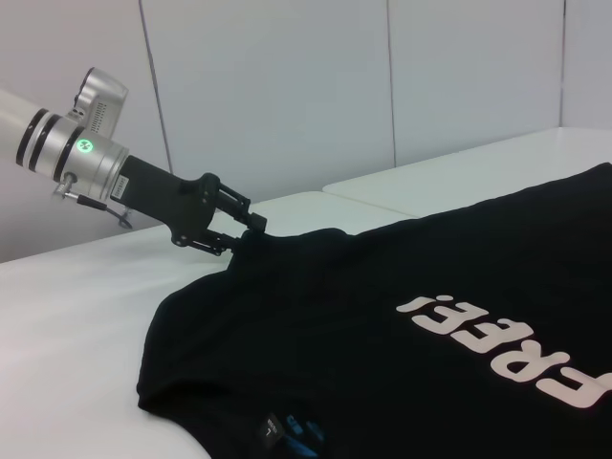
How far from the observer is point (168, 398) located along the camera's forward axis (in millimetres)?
384

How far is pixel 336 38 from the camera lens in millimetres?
941

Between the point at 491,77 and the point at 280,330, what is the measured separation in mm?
826

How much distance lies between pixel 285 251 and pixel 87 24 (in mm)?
438

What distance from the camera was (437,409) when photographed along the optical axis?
13.54 inches

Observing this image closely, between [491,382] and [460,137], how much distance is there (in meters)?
0.807

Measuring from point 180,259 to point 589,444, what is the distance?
0.472 m

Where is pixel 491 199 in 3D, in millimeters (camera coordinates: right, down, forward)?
(233, -41, 758)

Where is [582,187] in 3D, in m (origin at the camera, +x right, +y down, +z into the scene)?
(0.353, -0.056, 0.762)

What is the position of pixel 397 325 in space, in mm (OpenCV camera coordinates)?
(67, 74, 451)

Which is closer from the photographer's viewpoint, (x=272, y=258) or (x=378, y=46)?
(x=272, y=258)

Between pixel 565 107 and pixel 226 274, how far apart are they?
0.914 meters

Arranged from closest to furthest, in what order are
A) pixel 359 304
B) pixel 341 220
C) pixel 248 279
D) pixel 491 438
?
pixel 491 438 → pixel 359 304 → pixel 248 279 → pixel 341 220

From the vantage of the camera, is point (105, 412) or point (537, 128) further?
point (537, 128)

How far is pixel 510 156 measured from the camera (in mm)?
1011

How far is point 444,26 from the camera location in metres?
1.027

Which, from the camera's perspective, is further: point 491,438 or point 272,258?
point 272,258

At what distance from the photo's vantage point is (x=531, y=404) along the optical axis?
13.36 inches

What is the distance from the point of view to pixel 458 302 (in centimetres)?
48.0

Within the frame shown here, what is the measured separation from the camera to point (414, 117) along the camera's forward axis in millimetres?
1046

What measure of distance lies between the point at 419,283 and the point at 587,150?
0.615 meters

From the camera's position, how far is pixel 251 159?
92.8 centimetres

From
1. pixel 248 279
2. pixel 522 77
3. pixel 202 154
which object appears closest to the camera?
pixel 248 279
